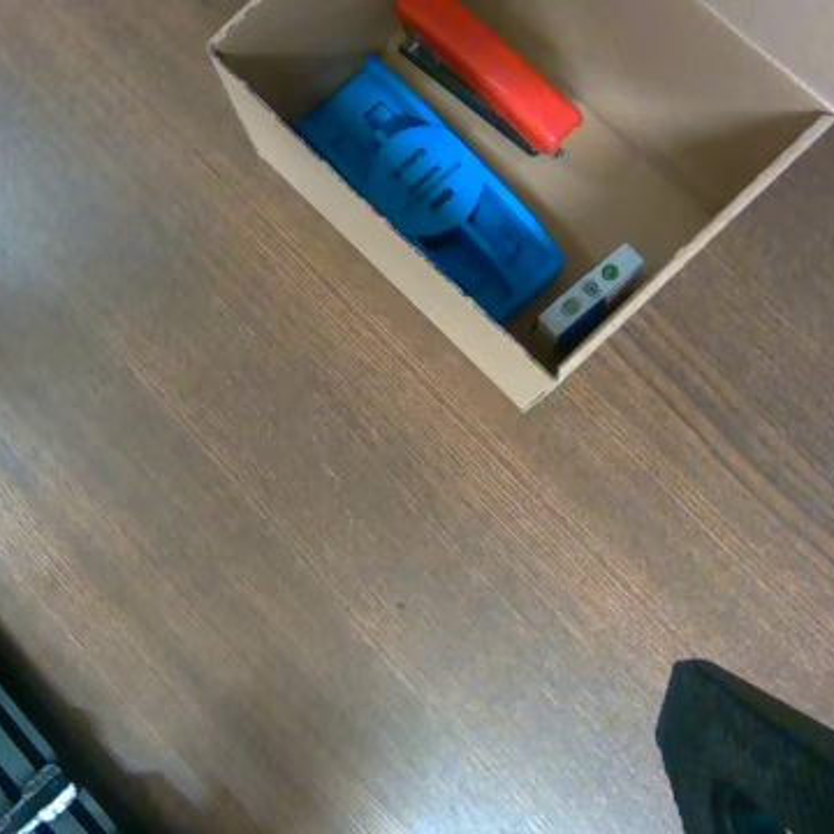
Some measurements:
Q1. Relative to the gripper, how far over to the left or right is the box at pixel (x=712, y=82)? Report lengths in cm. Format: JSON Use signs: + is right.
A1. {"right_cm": 15.8}

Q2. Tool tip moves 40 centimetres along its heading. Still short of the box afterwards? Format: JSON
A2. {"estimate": false}

